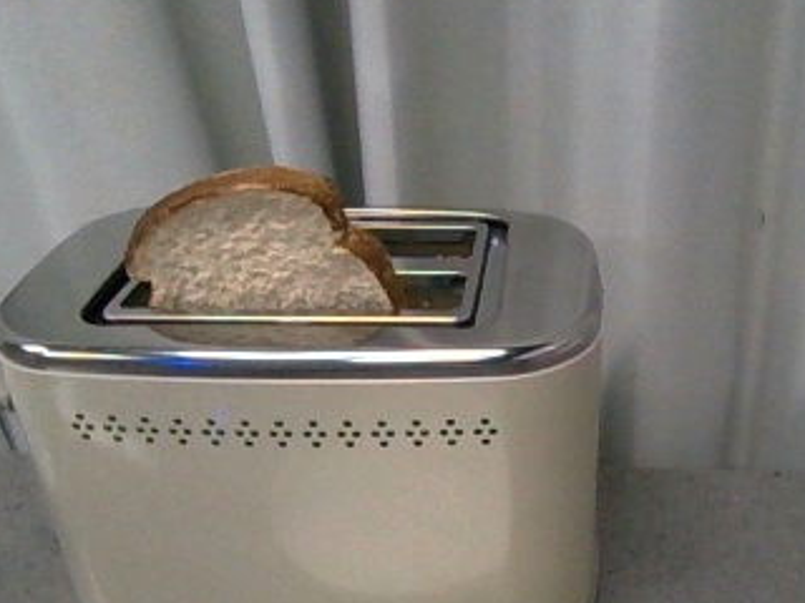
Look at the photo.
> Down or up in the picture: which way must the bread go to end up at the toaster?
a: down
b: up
a
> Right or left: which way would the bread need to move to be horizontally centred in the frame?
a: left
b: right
b
